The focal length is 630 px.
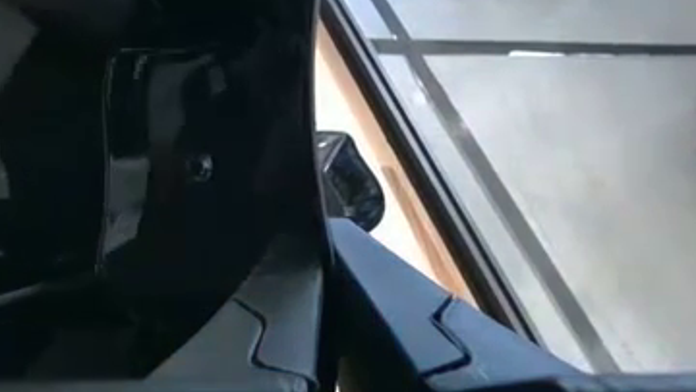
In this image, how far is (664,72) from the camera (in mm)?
2887

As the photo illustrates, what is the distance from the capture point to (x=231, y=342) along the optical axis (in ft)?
0.211

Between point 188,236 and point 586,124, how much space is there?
2431mm

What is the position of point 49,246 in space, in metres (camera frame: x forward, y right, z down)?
(0.130, -0.064, 0.011)

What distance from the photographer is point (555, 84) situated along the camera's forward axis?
8.008 ft

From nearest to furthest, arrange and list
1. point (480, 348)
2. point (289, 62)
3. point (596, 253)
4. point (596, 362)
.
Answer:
point (480, 348) < point (289, 62) < point (596, 362) < point (596, 253)

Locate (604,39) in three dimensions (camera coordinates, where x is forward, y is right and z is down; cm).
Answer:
(283.5, 110.8, -68.9)

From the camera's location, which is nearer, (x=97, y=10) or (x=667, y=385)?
(x=667, y=385)

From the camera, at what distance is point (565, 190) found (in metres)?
2.095

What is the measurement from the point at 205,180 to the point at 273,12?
1.50 inches

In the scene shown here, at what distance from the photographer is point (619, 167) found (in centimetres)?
230.9

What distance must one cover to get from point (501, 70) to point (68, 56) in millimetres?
2329

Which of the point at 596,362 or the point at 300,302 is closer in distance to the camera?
the point at 300,302

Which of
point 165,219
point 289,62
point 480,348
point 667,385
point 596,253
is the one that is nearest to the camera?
point 667,385

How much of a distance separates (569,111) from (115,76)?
2.419 m

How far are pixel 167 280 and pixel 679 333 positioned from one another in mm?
2094

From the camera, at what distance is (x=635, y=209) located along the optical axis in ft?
7.226

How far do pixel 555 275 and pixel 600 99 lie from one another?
97.7cm

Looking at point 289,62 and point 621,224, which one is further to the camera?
point 621,224

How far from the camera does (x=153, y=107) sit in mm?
126

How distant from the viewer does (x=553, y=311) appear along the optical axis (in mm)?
1764

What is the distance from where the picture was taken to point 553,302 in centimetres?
178.3

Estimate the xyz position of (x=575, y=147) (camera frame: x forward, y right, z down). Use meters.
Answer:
(2.260, 0.773, -0.172)
